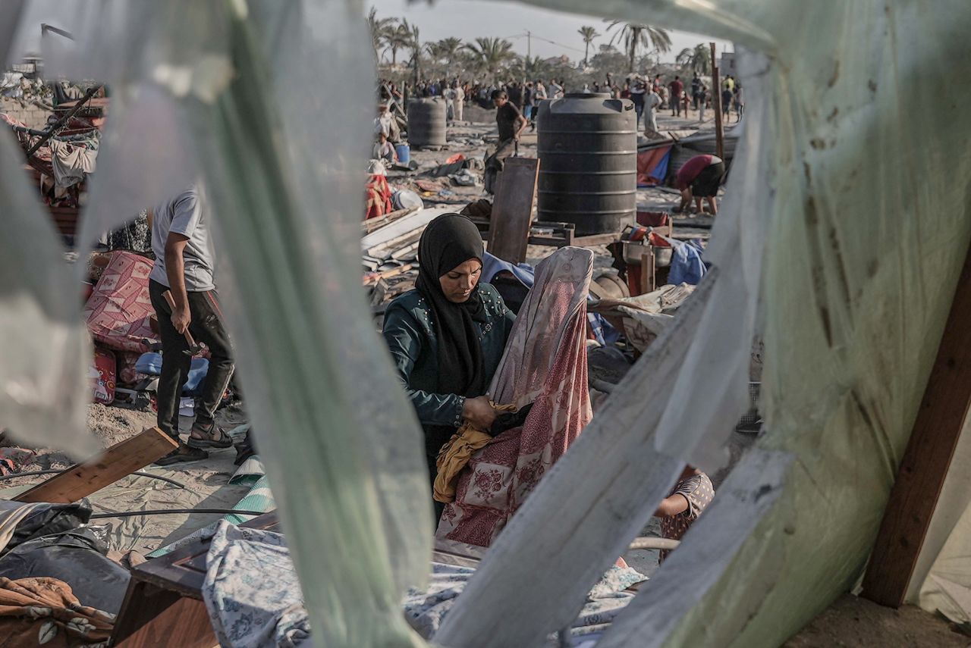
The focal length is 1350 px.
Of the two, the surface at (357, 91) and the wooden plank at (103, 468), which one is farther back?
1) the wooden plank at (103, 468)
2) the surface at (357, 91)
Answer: 1) the wooden plank at (103, 468)
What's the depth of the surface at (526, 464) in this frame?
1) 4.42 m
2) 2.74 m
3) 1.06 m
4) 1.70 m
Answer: 1) 4.42 m
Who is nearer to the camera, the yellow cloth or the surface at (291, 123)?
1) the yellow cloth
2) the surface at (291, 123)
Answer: 2) the surface at (291, 123)
